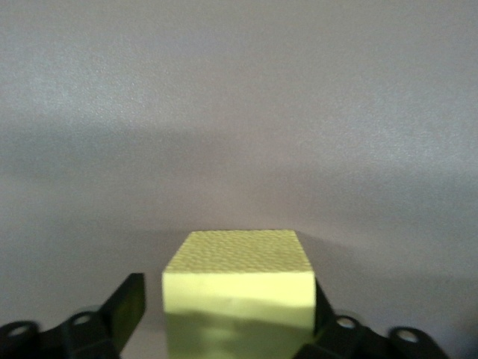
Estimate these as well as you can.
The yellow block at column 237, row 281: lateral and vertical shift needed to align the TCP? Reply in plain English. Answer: 0.9cm to the right and 3.2cm up to line up with the yellow block at column 237, row 281.
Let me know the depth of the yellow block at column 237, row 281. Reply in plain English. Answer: It's 10.5cm away.
